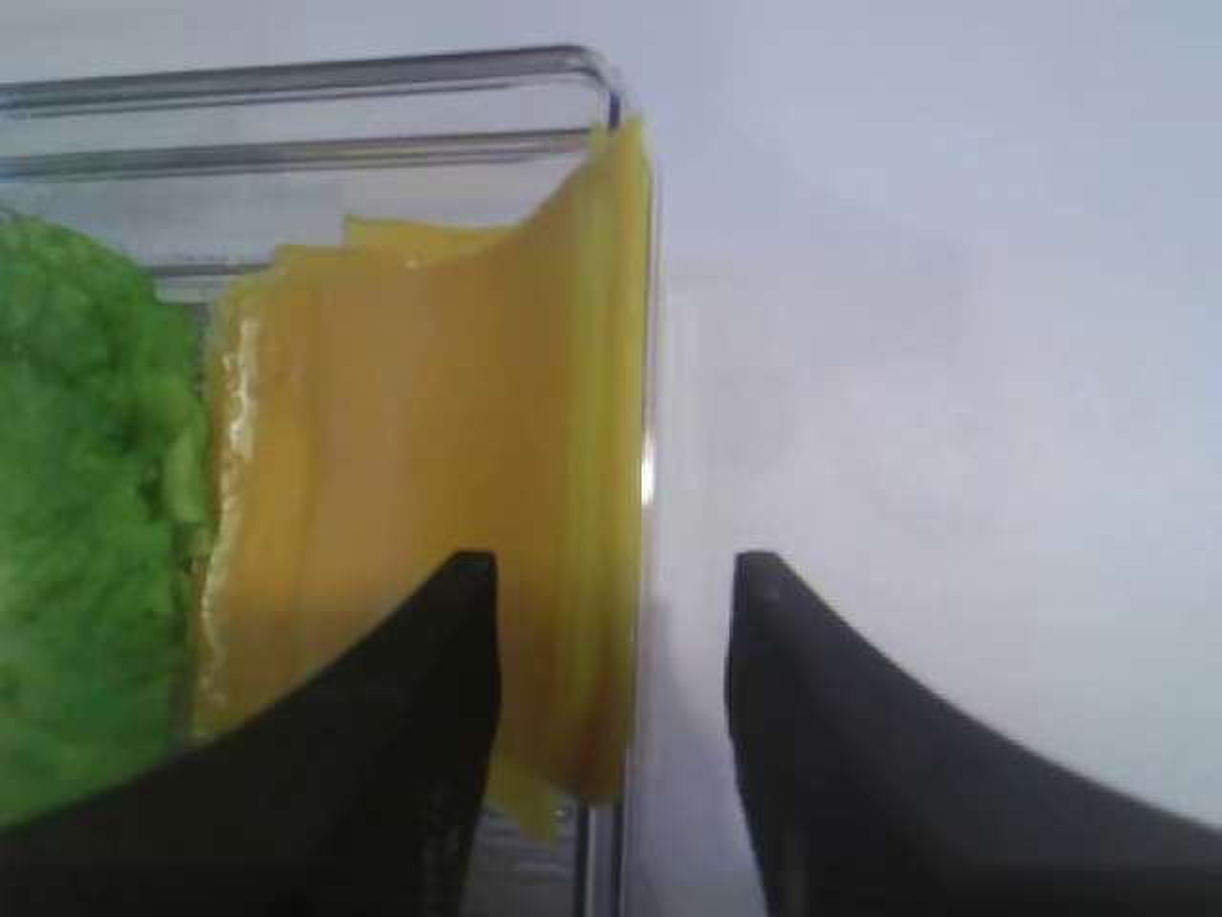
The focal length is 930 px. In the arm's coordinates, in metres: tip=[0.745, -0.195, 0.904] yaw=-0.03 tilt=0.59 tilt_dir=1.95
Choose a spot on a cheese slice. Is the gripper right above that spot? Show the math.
Cheese slice: pixel (442, 480)
Where the gripper would land: (613, 620)
Gap right in the image ≈ -0.035 m
Gap up in the image ≈ 0.021 m
Image right, in the arm's axes = (cos(yaw), sin(yaw)) = (cos(-0.03), sin(-0.03)) = (1.000, -0.030)
Image up, in the arm's axes = (-sin(yaw), cos(yaw)) = (0.030, 1.000)
Move = gap right × image right + gap up × image up = -0.035 × (1.000, -0.030) + 0.021 × (0.030, 1.000) = (-0.034, 0.022) m
Target = tip + move = (0.745, -0.195) + (-0.034, 0.022) = (0.711, -0.173) m
Length of the move = √((-0.034)² + 0.022²) = 0.040 m
Lined up (within 0.02 m)? 0.040 ≥ 0.02, so no
